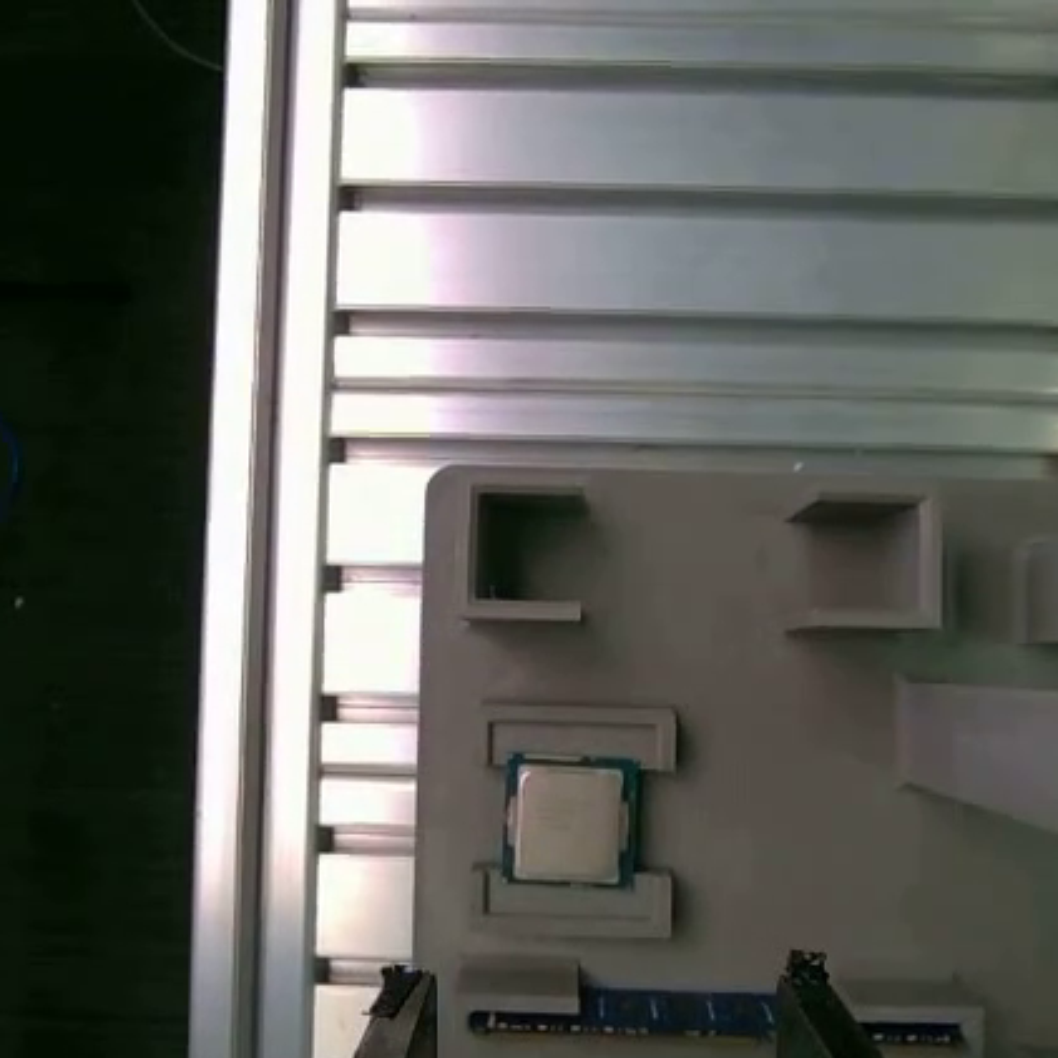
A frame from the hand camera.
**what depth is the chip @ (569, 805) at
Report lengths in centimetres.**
28.2 centimetres

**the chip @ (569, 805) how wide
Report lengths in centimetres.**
3.6 centimetres

